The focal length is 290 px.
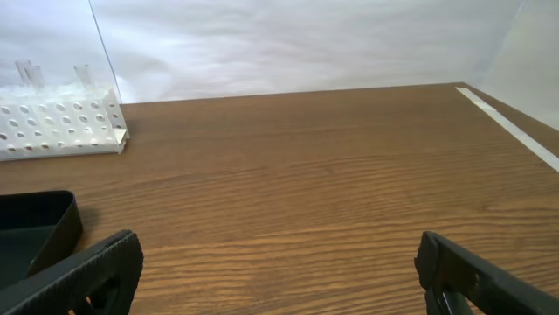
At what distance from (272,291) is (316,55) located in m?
0.48

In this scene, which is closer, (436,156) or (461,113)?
(436,156)

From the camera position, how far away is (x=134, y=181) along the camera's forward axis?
1.228 feet

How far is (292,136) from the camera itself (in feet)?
1.55

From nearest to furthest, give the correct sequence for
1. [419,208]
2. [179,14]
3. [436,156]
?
1. [419,208]
2. [436,156]
3. [179,14]

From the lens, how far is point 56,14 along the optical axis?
476mm

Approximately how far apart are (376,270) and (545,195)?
0.864 ft

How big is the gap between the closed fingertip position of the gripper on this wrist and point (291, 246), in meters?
0.20

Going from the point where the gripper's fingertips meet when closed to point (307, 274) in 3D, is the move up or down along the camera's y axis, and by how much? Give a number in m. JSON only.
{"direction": "down", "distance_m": 0.077}

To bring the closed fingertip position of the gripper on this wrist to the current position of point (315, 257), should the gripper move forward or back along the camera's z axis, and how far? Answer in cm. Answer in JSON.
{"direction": "forward", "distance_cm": 18.2}

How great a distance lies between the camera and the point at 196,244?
0.29m

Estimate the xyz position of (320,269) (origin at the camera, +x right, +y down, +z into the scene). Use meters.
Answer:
(0.038, 0.103, 0.269)

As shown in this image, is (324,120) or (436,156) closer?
(436,156)

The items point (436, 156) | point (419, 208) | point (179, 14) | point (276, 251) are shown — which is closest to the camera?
point (276, 251)

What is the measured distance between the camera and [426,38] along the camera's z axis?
0.61 meters

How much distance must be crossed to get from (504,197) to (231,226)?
336 millimetres

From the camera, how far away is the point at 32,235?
0.30 m

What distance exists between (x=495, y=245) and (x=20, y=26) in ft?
2.47

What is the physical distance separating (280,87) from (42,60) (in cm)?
44.6

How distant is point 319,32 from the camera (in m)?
0.56

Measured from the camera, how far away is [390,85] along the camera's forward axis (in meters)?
0.66

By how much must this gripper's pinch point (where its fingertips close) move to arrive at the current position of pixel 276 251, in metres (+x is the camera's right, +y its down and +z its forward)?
(-0.004, 0.062, 0.188)

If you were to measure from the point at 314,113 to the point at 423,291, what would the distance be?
359 millimetres

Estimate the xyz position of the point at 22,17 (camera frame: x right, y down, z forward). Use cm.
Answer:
(-42.7, -23.8, 47.1)

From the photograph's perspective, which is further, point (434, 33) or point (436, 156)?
point (434, 33)

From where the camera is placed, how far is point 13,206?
0.959 feet

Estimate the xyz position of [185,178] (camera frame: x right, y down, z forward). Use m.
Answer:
(-0.126, 0.024, 0.381)
